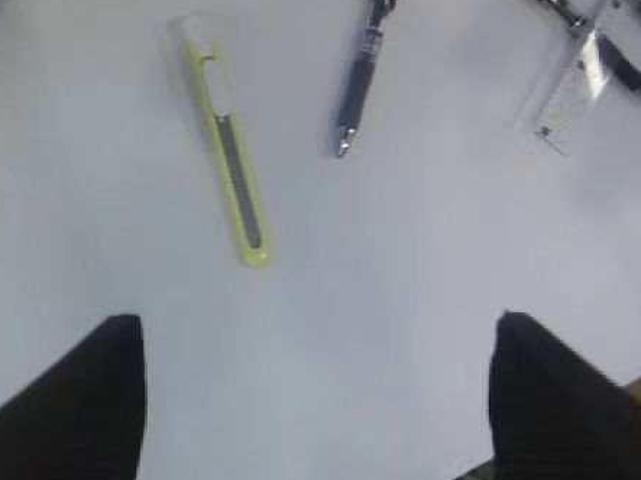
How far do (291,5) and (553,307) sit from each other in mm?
221

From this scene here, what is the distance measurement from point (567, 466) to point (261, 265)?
0.266 m

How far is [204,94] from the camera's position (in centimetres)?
34.1

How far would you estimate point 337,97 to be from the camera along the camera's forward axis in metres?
0.374

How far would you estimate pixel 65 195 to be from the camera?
32.4 centimetres

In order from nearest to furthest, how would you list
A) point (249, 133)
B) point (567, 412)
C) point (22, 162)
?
point (567, 412) < point (22, 162) < point (249, 133)

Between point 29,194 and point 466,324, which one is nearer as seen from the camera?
point 29,194

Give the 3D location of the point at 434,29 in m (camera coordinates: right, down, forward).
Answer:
(0.065, -0.119, 0.398)

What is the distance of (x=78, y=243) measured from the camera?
1.065 feet

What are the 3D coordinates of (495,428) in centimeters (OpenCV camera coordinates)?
(2.8, 3.0, 12.0)

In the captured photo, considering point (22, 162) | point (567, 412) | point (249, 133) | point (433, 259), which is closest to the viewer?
point (567, 412)

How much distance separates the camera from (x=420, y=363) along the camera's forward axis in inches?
14.88

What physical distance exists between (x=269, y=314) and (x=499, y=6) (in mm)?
226

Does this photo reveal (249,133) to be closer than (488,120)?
Yes

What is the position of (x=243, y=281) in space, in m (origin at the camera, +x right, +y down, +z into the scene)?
(-0.037, 0.020, 0.349)

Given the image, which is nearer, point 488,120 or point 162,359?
point 162,359

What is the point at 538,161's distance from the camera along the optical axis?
41.3 cm

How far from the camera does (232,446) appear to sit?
0.342 metres

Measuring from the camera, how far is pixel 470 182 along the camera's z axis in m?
0.397

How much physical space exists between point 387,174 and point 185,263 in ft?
0.384

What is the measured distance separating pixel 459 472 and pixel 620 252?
6.29 inches

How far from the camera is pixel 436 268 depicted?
38.6 centimetres

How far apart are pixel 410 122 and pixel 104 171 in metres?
0.164
